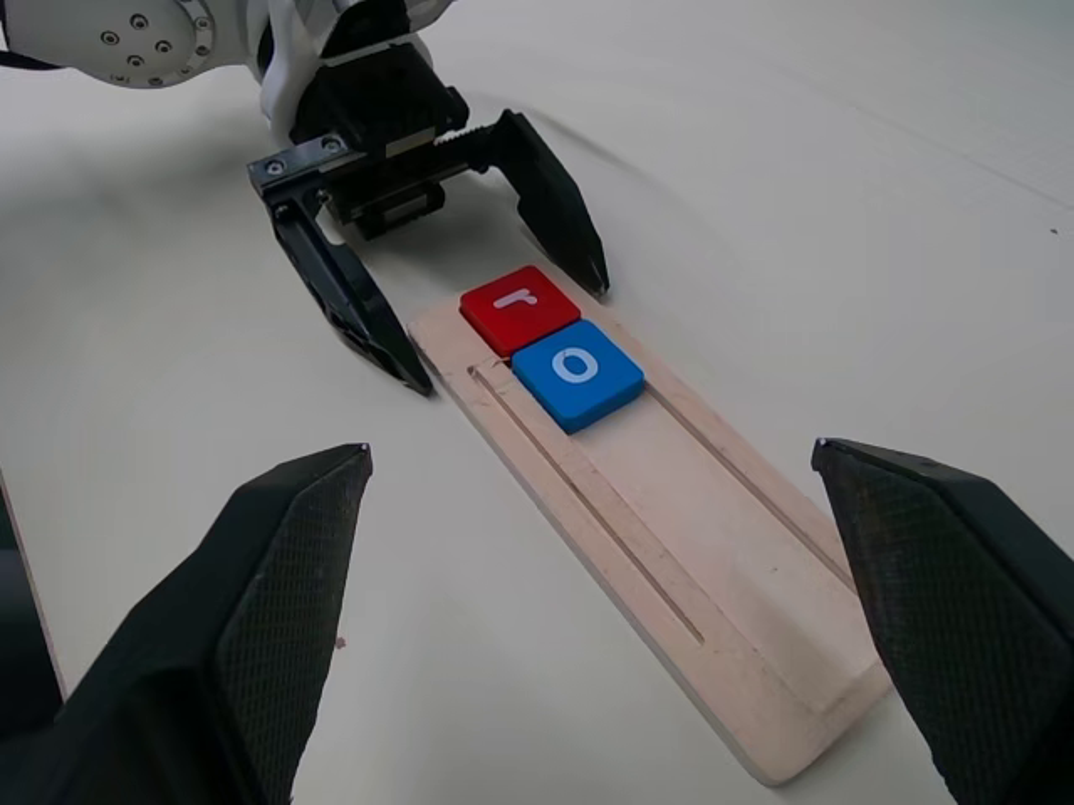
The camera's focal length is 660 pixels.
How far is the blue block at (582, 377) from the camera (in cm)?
22.0
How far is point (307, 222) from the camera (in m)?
0.21
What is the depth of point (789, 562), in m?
0.18
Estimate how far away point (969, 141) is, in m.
0.33
